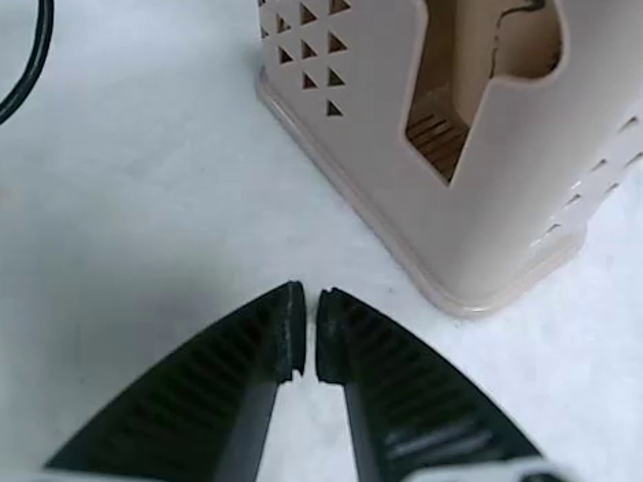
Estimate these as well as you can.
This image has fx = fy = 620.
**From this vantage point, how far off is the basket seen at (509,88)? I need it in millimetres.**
Around 131 millimetres

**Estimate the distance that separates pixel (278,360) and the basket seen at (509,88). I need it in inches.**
Around 2.9 inches

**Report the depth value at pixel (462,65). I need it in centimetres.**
Around 15.1 centimetres

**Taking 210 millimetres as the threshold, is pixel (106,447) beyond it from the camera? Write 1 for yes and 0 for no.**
0

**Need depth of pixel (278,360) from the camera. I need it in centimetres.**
Around 12.2 centimetres

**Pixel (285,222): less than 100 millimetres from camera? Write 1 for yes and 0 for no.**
0

